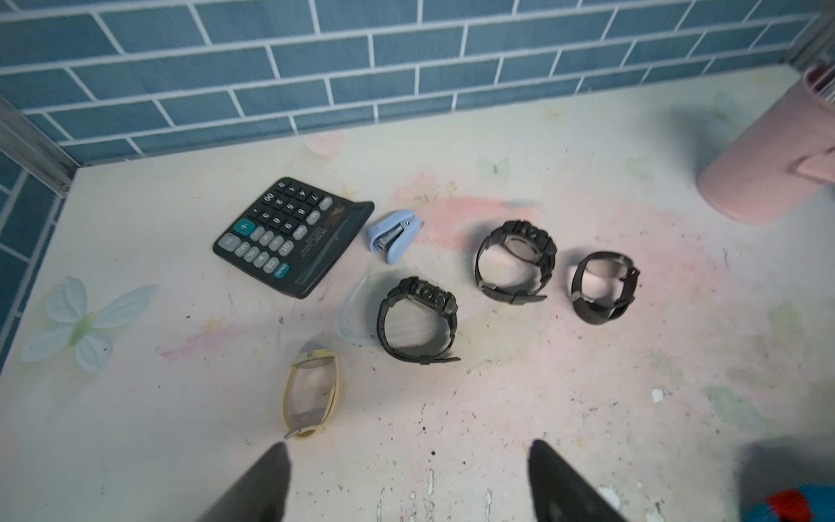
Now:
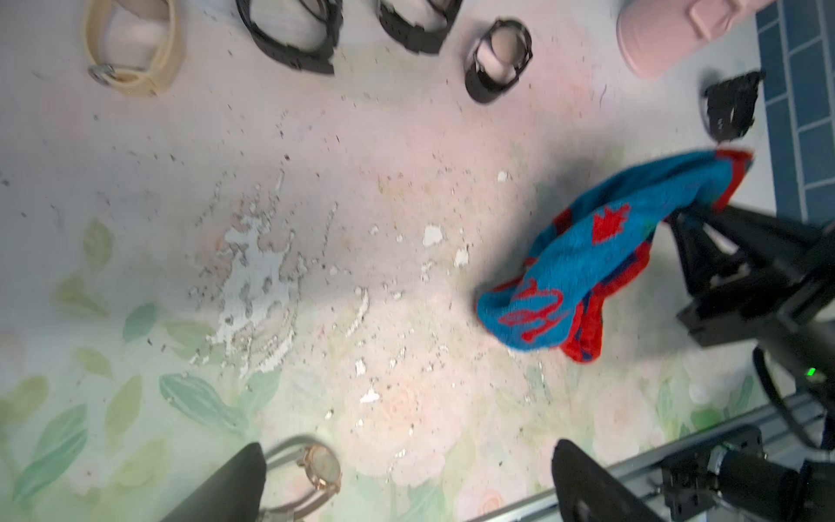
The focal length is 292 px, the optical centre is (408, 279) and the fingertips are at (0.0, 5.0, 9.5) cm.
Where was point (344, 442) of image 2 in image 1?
out of view
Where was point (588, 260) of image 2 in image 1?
out of view
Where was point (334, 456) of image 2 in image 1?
out of view
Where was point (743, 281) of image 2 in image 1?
out of view
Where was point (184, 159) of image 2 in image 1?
[349, 486]
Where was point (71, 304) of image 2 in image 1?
out of view
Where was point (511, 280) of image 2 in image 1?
out of view
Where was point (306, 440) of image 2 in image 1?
out of view
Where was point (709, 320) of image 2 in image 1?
out of view
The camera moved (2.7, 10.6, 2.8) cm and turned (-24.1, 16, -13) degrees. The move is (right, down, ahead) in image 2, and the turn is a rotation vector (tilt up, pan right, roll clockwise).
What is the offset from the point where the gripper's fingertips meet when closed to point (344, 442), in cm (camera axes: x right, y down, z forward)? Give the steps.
Match in image 1: out of view, so can't triangulate
Depth by eye ≈ 23.2 cm
Right of the camera ≈ -5.0 cm
Down from the camera ≈ 12.0 cm
Offset = (right, down, depth) − fingertips = (-5.0, 12.0, 23.2) − (0.0, 5.0, 9.5) = (-5.0, 7.0, 13.7) cm
Is that point where the fingertips would close? no
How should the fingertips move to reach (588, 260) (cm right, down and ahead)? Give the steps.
Match in image 1: out of view, so can't triangulate
Depth by eye ≈ 23.1 cm
Right of the camera = (x − centre x) × depth / focal length = (588 − 408) × 23.1 / 292 = 14.2 cm
Down from the camera = (y − centre y) × depth / focal length = (260 − 279) × 23.1 / 292 = -1.5 cm
Offset = (right, down, depth) − fingertips = (14.2, -1.5, 23.1) − (0.0, 5.0, 9.5) = (14.2, -6.5, 13.6) cm
Is that point where the fingertips would close? no
